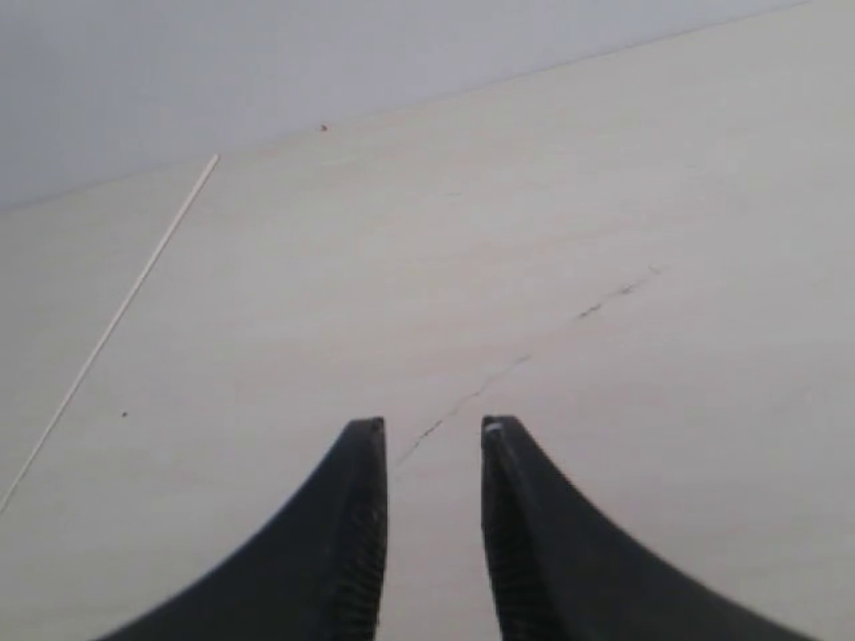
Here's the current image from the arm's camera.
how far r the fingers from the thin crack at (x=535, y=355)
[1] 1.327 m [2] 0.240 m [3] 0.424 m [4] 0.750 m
2

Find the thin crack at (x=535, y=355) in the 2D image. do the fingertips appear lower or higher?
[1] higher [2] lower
2

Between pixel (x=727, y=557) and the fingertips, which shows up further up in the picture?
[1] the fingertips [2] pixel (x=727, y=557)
1

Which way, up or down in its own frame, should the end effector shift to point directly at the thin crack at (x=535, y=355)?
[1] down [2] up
1

